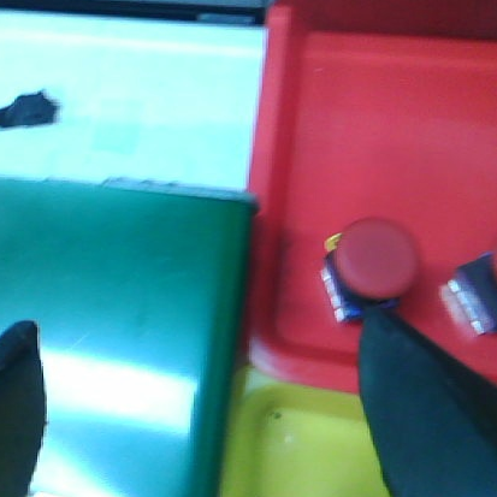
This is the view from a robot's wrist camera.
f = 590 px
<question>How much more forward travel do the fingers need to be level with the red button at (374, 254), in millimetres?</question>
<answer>144 millimetres</answer>
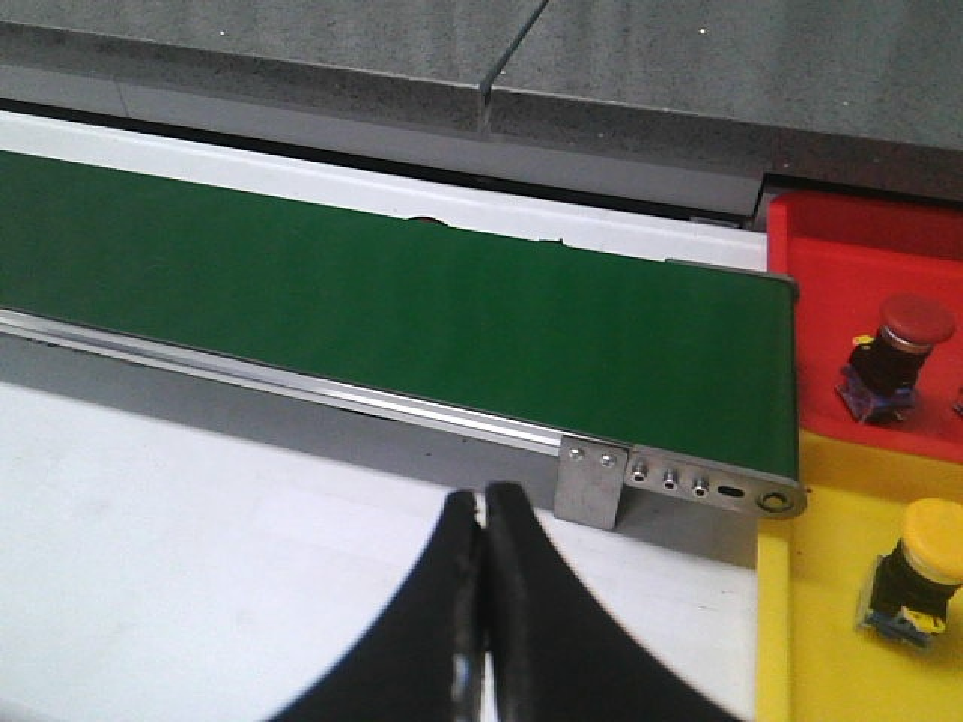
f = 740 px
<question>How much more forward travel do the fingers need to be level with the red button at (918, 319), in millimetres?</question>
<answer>285 millimetres</answer>
